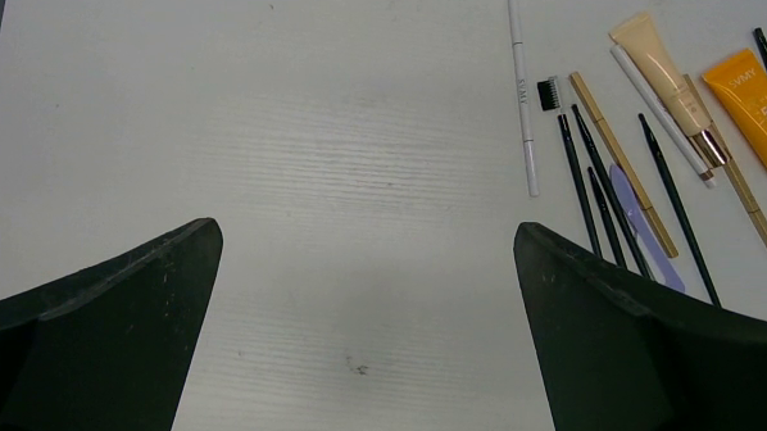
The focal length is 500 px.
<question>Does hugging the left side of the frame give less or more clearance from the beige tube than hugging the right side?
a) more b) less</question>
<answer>a) more</answer>
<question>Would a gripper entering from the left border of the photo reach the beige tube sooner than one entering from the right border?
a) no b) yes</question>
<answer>a) no</answer>
